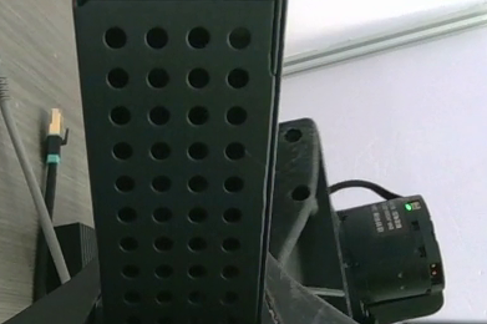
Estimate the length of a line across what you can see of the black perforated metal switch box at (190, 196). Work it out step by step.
True size ≈ 2.5 cm
Endpoints: (94, 198), (271, 195)
Size in pixels = √((271 − 94)² + (198 − 195)²) = 177 px
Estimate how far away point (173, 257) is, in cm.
8.1
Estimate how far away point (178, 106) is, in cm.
7.0
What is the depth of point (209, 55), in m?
0.067
